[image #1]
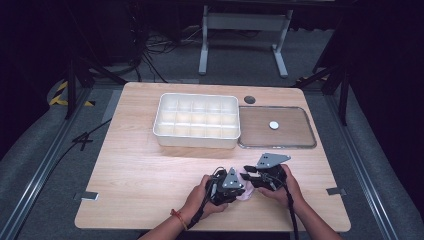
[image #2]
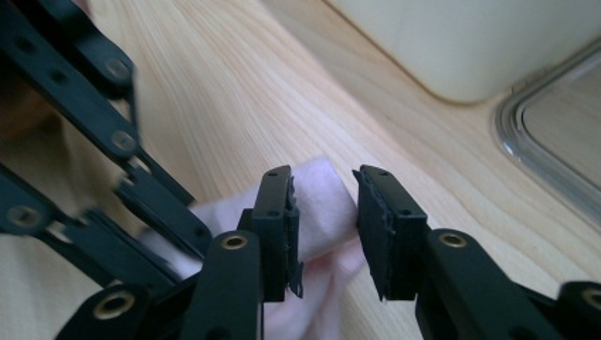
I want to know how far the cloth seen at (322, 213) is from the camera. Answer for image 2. Approximately 9.8 cm.
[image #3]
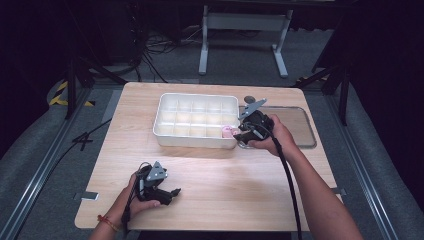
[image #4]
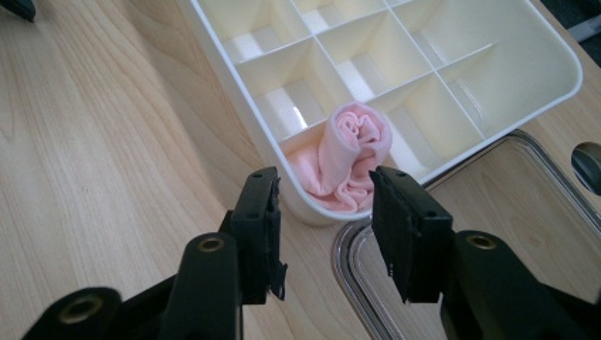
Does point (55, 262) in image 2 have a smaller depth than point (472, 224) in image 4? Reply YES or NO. YES.
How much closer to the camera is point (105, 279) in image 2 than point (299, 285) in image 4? 11.2 cm.
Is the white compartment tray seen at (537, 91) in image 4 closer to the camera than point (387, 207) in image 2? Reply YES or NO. NO.
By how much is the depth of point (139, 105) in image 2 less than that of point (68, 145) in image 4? 3.4 cm.
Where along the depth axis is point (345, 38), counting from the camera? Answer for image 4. Approximately 22.8 cm.
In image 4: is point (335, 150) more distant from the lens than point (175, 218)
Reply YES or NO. NO.
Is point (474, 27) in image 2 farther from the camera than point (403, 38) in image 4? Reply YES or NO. NO.
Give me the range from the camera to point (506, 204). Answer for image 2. Approximately 14.7 cm.
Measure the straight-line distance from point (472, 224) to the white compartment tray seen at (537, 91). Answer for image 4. Approximately 10.3 cm.
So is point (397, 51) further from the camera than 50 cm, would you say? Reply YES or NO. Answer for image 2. NO.
